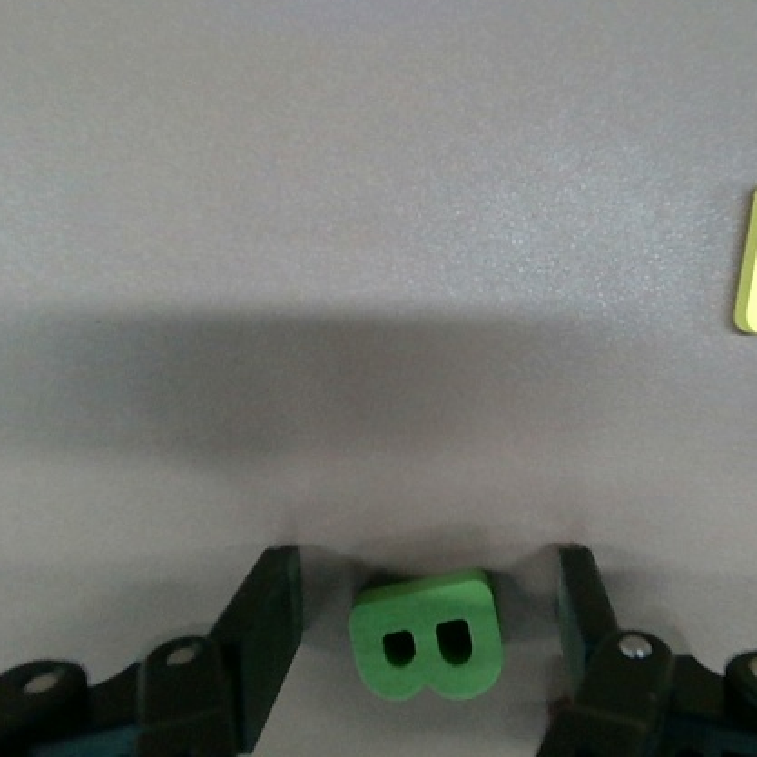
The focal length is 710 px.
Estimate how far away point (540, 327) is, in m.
0.152
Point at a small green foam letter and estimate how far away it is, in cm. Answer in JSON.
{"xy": [429, 630], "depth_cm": 14.6}
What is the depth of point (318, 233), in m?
0.150
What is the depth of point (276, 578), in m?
0.143
